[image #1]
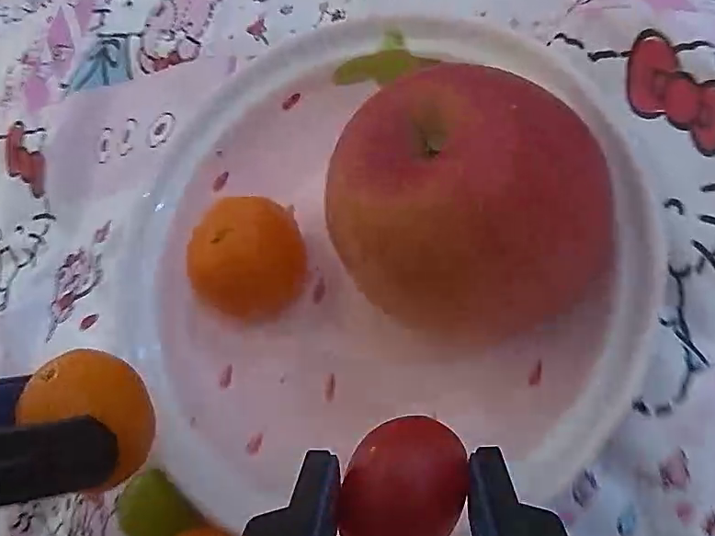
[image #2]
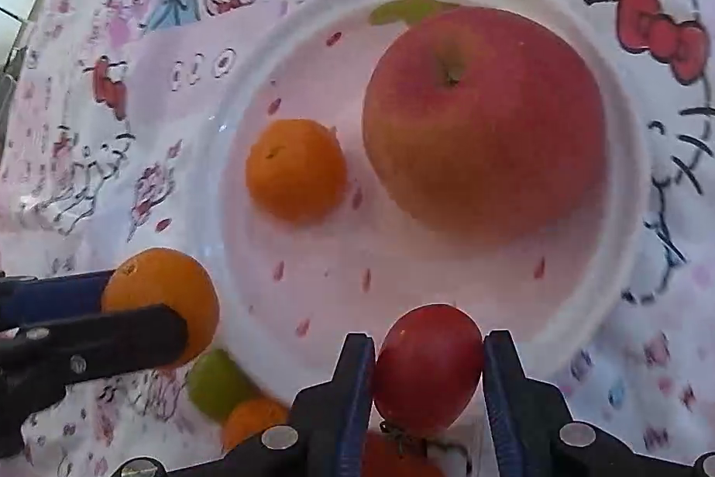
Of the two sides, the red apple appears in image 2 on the right.
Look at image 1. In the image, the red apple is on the right.
